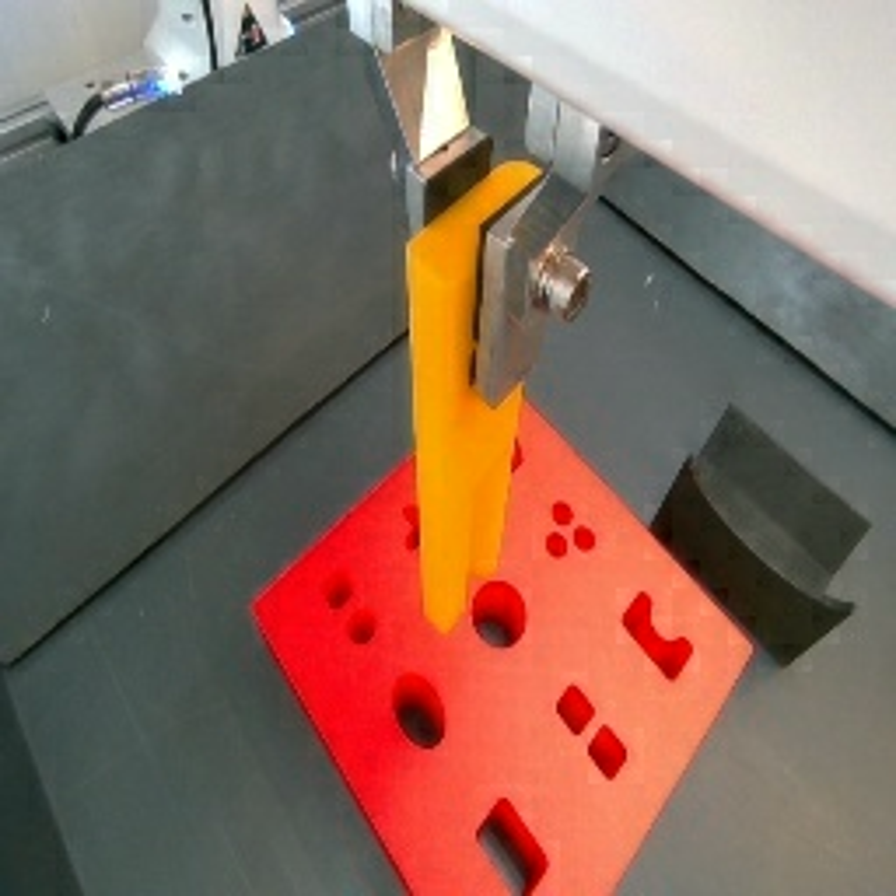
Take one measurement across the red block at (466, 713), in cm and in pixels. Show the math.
True size ≈ 22.7 cm
Endpoints: (364, 807), (653, 543)
Size in the image = sqrt((653 - 364)^2 + (807 - 543)^2) = 391 px
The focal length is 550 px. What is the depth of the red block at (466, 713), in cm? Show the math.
Depth = focal length * true size / size in the image = 550 * 22.7 / 391 = 31.9 cm
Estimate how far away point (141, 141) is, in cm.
38.6
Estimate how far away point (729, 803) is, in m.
0.353
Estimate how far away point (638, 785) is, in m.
0.309
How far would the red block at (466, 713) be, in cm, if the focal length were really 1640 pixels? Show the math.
Depth = focal length * true size / size in the image = 1640 * 22.7 / 391 = 95.2 cm
